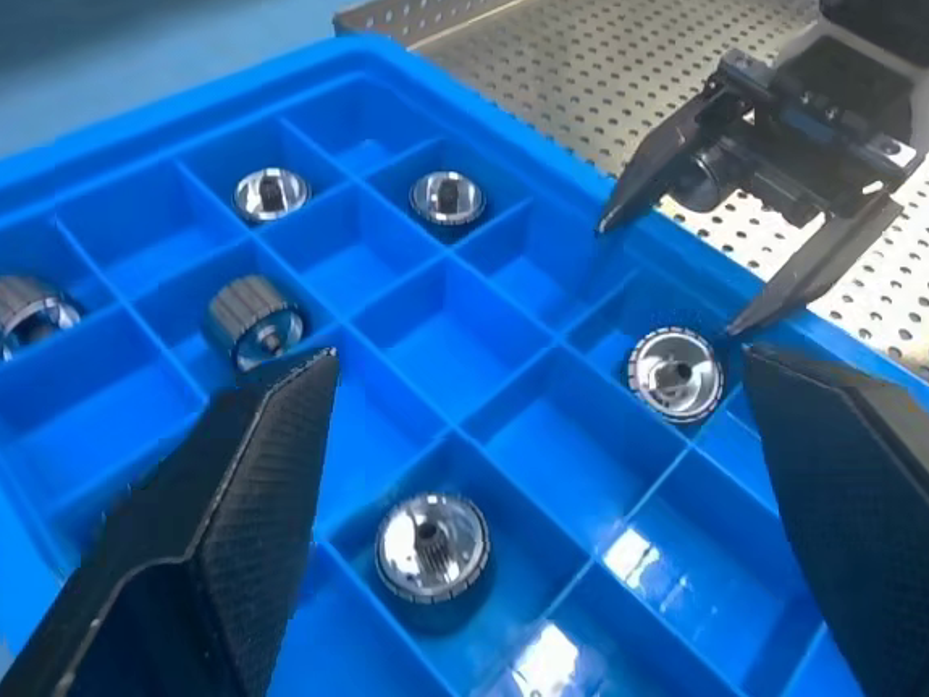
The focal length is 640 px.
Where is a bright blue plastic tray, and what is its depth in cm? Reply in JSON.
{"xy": [650, 579], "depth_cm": 20.3}
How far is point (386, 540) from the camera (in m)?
0.19
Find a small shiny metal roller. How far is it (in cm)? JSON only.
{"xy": [674, 374], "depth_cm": 23.0}
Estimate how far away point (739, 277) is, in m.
0.23
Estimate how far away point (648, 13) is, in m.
0.51
